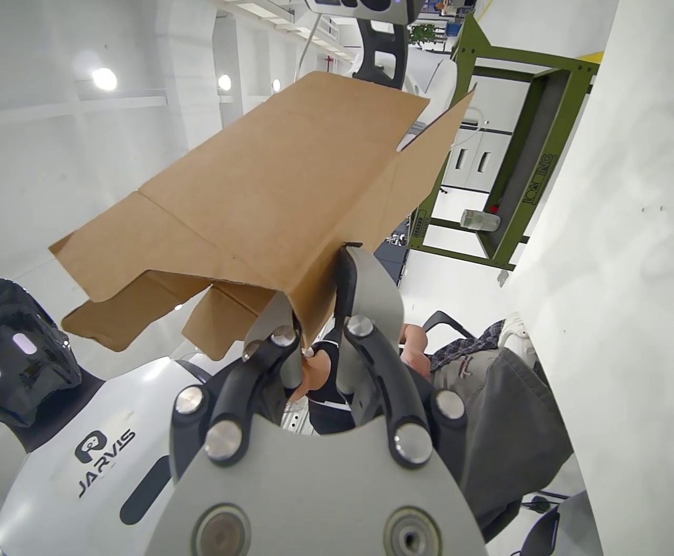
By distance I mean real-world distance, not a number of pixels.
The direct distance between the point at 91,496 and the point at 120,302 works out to 281 millimetres.
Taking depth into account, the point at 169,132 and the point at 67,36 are 1482 millimetres apart.
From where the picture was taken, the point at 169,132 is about 3702 millimetres away.
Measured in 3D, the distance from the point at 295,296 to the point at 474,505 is 555 millimetres.
